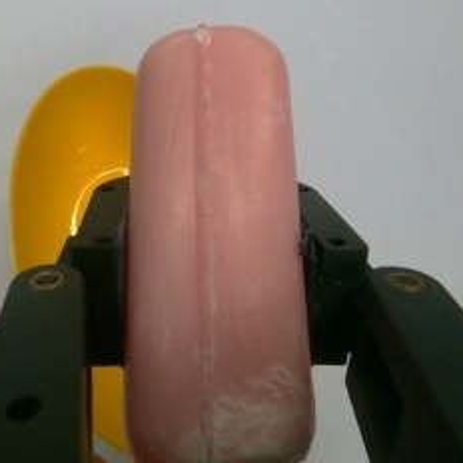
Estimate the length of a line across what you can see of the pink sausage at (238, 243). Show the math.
Physical size ≈ 3.3 cm
Edges: (129, 245), (299, 242)
Size in pixels = √((299 - 129)² + (245 - 242)²) = 170 px
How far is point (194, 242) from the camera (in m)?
0.079
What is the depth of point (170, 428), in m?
0.073
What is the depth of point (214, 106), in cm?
8.5
